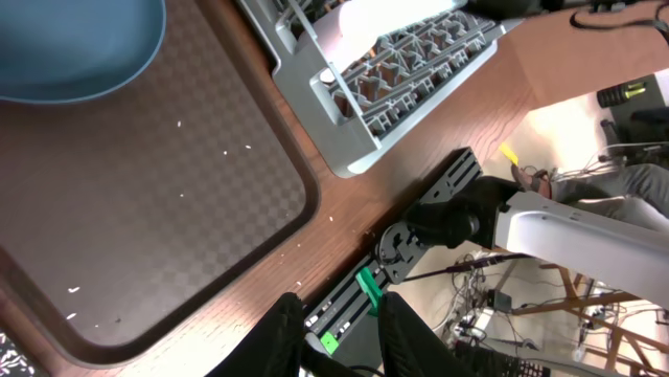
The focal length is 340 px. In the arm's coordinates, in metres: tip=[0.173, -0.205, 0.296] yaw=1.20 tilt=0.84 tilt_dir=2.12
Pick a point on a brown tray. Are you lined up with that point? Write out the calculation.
Brown tray: pixel (159, 186)
Where the gripper would land, going straight down: (168, 264)
Offset right in the image: about -0.015 m
Offset up in the image: about 0.078 m
Image right, in the arm's axes = (cos(yaw), sin(yaw)) = (cos(1.20), sin(1.20)) = (0.362, 0.932)
Image up, in the arm's axes = (-sin(yaw), cos(yaw)) = (-0.932, 0.362)
Move = offset right * image right + offset up * image up = -0.015 * (0.362, 0.932) + 0.078 * (-0.932, 0.362) = (-0.078, 0.014) m
Goal = tip + move = (0.173, -0.205) + (-0.078, 0.014) = (0.095, -0.191) m
Length of the move = sqrt((-0.078)^2 + 0.014^2) = 0.079 m
Lined up (within 0.02 m)? 0.079 >= 0.02, so no
